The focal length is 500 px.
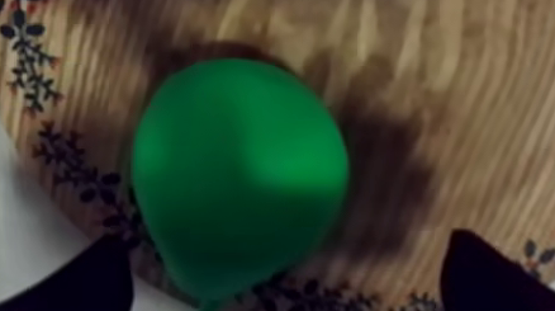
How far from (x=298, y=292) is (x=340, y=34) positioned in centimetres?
9.8

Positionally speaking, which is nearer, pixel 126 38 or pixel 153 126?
pixel 153 126

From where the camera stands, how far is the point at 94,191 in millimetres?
176

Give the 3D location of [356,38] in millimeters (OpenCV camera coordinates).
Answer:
(27, -40, 164)

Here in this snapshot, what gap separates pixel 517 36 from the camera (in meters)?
0.161

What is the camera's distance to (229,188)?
12.6cm

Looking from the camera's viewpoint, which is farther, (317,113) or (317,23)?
(317,23)

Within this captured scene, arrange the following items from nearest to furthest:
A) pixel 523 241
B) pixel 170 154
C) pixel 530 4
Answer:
1. pixel 170 154
2. pixel 530 4
3. pixel 523 241

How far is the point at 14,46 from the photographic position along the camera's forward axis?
0.526ft

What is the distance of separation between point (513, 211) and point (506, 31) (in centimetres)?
7.0

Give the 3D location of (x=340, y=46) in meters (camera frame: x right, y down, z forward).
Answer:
(0.021, -0.037, 0.165)

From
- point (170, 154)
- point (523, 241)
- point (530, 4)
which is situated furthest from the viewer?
point (523, 241)

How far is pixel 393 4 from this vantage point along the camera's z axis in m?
0.161

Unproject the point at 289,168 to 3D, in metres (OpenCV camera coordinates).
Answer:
(0.003, 0.003, 0.127)

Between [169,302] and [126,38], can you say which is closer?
[126,38]

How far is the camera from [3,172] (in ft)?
0.599

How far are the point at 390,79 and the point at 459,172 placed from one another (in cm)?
4.4

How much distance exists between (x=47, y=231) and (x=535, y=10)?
0.697 ft

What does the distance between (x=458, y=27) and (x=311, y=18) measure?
0.171 ft

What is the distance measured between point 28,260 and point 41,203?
3.0cm

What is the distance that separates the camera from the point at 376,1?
6.32 inches

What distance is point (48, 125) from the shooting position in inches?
6.66

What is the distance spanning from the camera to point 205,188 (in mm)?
127
